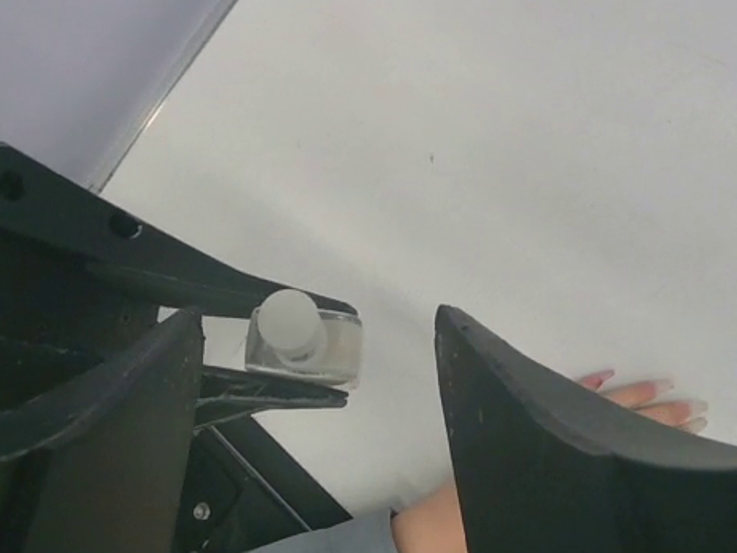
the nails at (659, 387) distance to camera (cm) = 44.5
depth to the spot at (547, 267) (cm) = 48.7
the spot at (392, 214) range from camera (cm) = 53.7
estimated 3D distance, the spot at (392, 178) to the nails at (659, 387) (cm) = 26.0
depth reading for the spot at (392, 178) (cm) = 54.4
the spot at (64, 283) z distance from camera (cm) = 18.0
